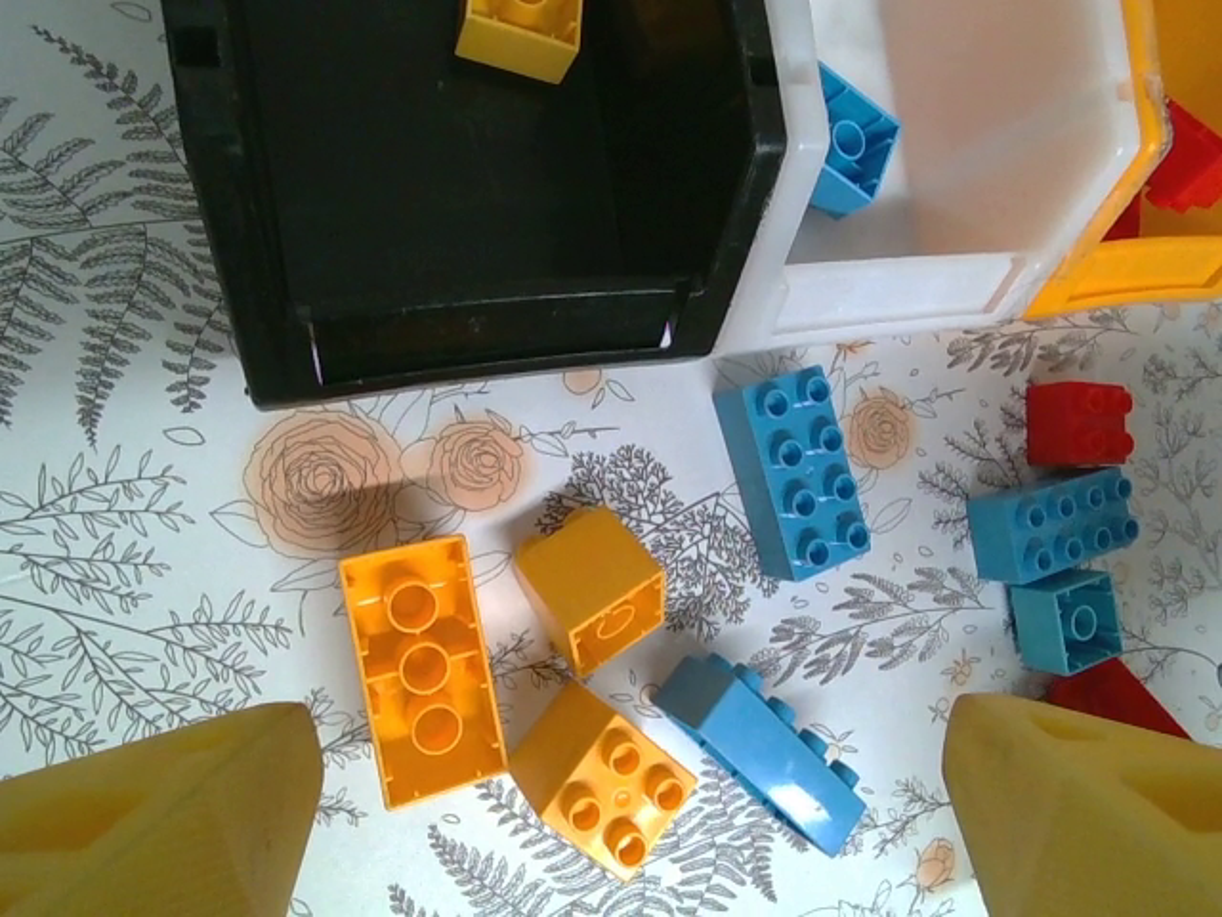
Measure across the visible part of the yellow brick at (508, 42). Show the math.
True size ≈ 3.4 cm
Edge pixels: (457, 42), (579, 42)
Size in the image = 579 - 457 = 122 px
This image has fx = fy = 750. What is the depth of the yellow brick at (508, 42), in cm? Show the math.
Distance = focal length × true size / size in the image = 750 × 3.4 / 122 = 20.9 cm
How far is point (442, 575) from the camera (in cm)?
19.5
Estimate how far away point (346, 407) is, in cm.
20.4
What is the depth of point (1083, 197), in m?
0.220
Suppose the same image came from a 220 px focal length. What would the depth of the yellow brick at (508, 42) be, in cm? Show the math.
Distance = focal length × true size / size in the image = 220 × 3.4 / 122 = 6.1 cm
